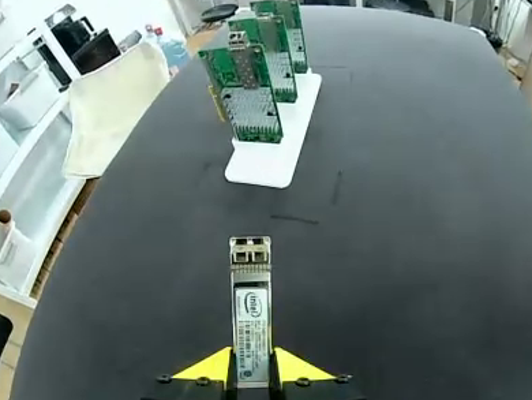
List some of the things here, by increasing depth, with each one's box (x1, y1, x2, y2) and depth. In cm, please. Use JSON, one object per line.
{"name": "green circuit board", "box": [228, 12, 297, 102], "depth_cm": 24.3}
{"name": "green circuit board", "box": [199, 31, 284, 143], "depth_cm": 24.5}
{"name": "white plastic stand", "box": [225, 71, 322, 188], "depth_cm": 32.3}
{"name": "white storage bin", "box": [0, 64, 59, 130], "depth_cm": 95.4}

